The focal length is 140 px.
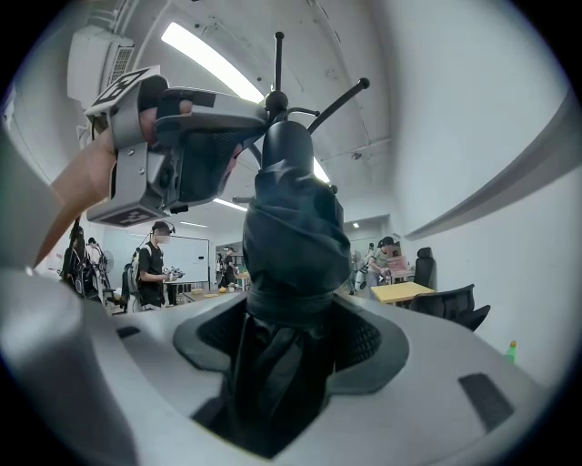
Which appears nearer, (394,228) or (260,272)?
(260,272)

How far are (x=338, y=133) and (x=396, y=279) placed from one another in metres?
2.90

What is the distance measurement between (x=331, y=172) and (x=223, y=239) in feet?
13.42

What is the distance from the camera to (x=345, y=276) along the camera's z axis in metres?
0.10

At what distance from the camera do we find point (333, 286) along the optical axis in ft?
0.30

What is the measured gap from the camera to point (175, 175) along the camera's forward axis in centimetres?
10.2

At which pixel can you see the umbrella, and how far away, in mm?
[288,227], 87 mm

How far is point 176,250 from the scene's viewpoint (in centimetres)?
229.4

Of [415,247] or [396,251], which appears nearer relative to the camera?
[415,247]

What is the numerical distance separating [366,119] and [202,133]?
245.8 centimetres

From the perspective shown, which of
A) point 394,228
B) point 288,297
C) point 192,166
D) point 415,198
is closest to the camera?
point 288,297

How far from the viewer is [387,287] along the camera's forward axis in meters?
1.53

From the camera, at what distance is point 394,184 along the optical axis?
252.8 cm

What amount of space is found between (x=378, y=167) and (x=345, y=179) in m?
0.90

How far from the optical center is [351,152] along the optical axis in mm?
2355

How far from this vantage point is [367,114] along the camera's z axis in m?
1.48

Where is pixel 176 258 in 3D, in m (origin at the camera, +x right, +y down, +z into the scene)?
(-2.272, 0.577, 2.268)

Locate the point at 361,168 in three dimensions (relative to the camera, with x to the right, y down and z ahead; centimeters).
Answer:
(165.1, -140.3, 283.8)
